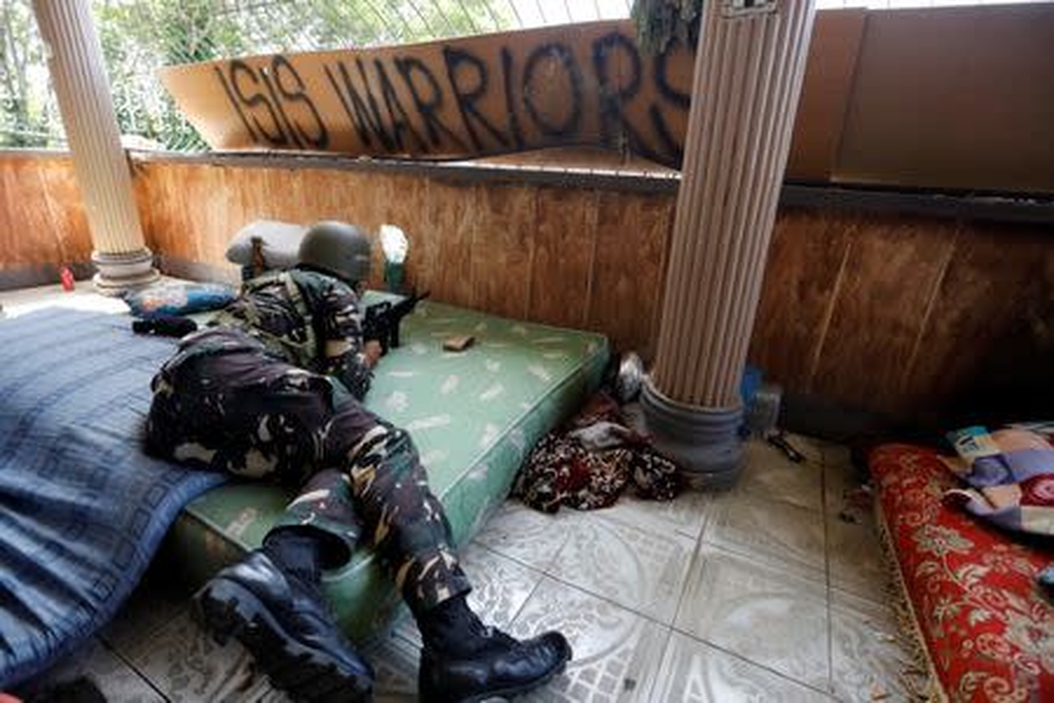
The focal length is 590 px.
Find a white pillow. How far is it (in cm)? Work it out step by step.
Position in the image: (270, 244)
Endpoints: (228, 249), (303, 237)
Apparent span = √((303 - 228)² + (249 - 237)²) = 76 px
Actual span ≈ 35.3 cm
Depth = focal length × actual span / apparent span = 590 × 35.3 / 76 = 274.0 cm
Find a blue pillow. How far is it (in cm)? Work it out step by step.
Position in the image: (179, 298)
Endpoints: (125, 301), (235, 294)
Apparent span = √((235 - 125)² + (301 - 294)²) = 110 px
Actual span ≈ 48.0 cm
Depth = focal length × actual span / apparent span = 590 × 48.0 / 110 = 257.5 cm
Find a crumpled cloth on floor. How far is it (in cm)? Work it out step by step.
Position in the image: (596, 465)
Endpoints: (518, 474), (673, 462)
Apparent span = √((673 - 518)² + (474 - 462)²) = 155 px
Actual span ≈ 48.8 cm
Depth = focal length × actual span / apparent span = 590 × 48.8 / 155 = 185.8 cm
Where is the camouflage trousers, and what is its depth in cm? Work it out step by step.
Position in the image: (308, 455)
Endpoints: (172, 359), (469, 587)
Apparent span = √((469 - 172)² + (587 - 359)²) = 374 px
Actual span ≈ 88.3 cm
Depth = focal length × actual span / apparent span = 590 × 88.3 / 374 = 139.3 cm
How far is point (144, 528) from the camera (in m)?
1.302
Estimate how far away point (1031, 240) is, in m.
1.822
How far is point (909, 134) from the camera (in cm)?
187.5
